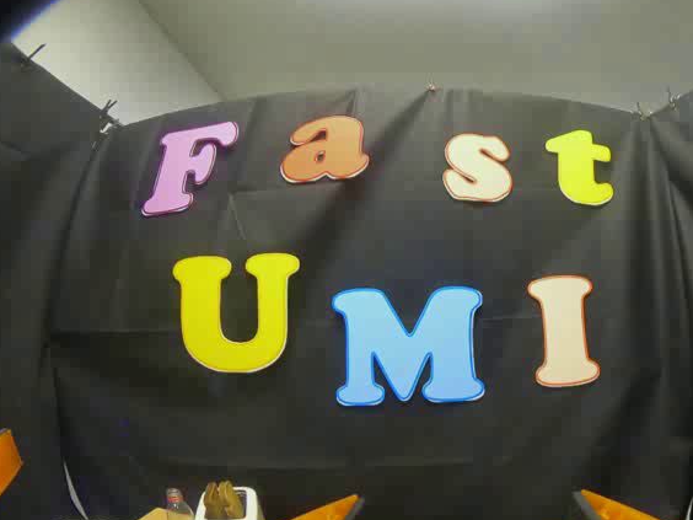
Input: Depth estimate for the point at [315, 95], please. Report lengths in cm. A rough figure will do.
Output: 111 centimeters
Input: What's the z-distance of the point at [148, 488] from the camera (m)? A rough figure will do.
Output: 0.84 meters
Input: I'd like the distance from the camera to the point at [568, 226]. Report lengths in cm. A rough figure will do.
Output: 91 centimeters
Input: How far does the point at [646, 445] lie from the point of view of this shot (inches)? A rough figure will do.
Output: 25 inches
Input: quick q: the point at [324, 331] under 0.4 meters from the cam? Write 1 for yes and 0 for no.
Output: 0
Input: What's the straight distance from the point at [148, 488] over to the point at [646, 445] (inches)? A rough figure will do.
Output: 52 inches
